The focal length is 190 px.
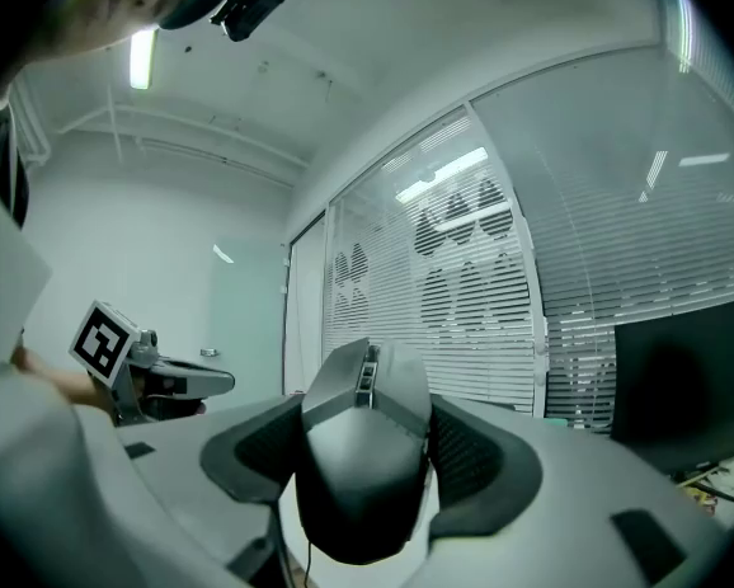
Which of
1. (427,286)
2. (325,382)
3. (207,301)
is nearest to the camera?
(325,382)

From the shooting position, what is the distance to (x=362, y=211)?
1.225 metres

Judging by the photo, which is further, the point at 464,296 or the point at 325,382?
the point at 464,296

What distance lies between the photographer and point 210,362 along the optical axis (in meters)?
1.521

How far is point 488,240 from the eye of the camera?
25.23 inches

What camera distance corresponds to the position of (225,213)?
1811 mm

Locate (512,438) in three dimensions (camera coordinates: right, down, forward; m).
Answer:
(0.043, 0.043, 0.040)

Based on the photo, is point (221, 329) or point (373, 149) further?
point (221, 329)

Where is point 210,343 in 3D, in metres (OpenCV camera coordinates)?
(-1.546, 0.479, 1.559)

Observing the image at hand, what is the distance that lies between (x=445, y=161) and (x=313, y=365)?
1.720 meters

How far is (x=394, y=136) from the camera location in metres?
1.039

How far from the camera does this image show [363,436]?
6.3cm

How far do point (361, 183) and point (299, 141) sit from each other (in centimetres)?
142.1

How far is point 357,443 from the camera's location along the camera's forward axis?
0.061m

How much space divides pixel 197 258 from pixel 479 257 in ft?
7.786

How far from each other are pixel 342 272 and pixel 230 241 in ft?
4.821

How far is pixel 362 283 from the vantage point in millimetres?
1143

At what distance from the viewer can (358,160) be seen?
4.225 feet

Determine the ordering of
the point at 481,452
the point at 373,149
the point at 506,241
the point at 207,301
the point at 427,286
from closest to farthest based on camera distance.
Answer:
the point at 481,452 < the point at 506,241 < the point at 427,286 < the point at 373,149 < the point at 207,301

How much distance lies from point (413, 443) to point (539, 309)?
2.043 ft

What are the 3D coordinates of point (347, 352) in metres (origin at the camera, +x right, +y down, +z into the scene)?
(-0.011, 0.032, 0.102)

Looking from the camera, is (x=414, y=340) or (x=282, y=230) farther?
(x=282, y=230)

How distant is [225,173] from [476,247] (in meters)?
2.798
